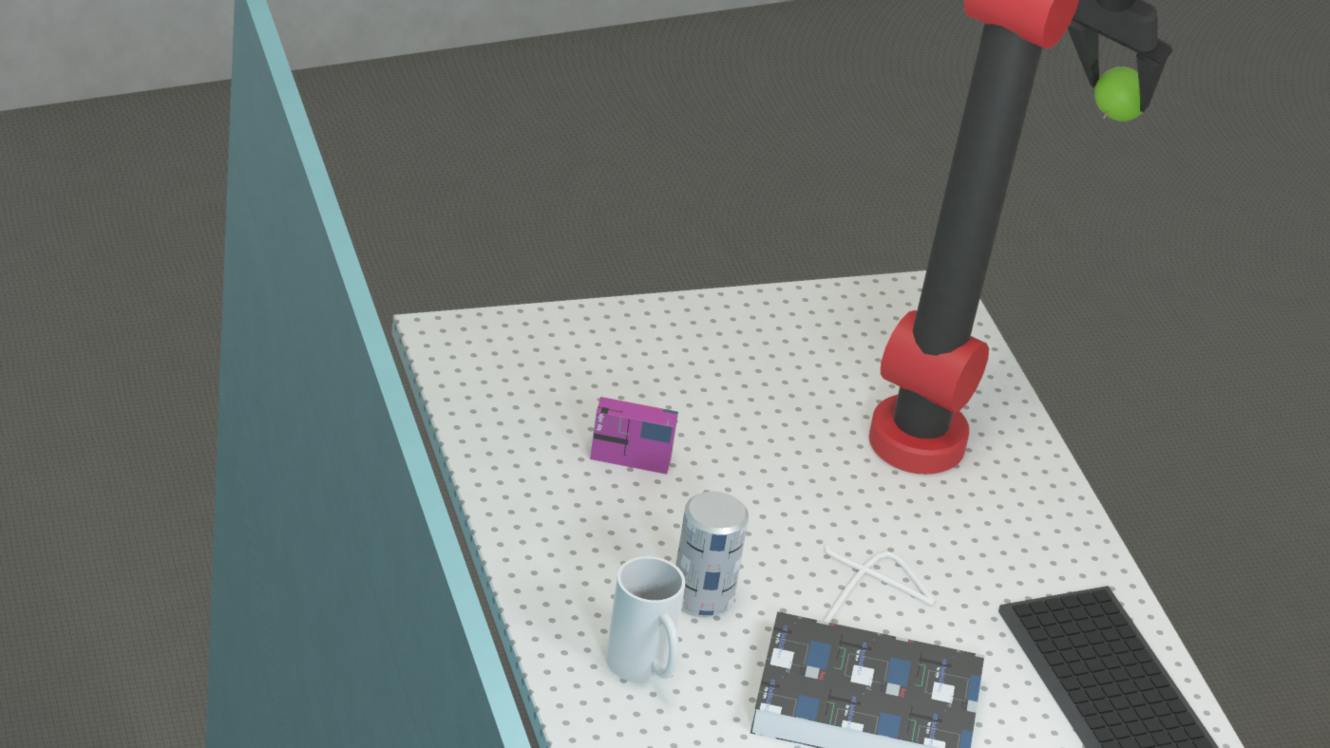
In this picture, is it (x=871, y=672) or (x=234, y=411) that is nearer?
(x=871, y=672)

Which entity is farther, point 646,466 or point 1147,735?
point 646,466

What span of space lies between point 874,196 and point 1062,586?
223.7 centimetres

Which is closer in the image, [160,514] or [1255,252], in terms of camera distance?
[160,514]

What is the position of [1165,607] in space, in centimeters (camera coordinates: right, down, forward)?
(75.7, 35.3, 479.9)

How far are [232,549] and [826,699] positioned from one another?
0.832m

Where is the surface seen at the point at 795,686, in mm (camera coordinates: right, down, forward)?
(131, 314, 3175)

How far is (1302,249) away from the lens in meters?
5.598

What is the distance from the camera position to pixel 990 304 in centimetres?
535.8

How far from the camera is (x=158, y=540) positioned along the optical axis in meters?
4.652

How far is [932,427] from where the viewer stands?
3.503 m

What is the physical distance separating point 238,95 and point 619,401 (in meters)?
0.525

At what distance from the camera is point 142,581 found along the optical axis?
4.580 metres

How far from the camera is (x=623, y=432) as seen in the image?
11.288ft

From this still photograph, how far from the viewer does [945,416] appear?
350.2 centimetres

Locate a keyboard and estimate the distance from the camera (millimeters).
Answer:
[1103,672], 3273 millimeters

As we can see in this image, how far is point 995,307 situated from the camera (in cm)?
535.3

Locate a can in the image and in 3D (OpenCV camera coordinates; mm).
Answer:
(712, 551), at (48, 182, 3233)

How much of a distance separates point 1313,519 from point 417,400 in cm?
196.1
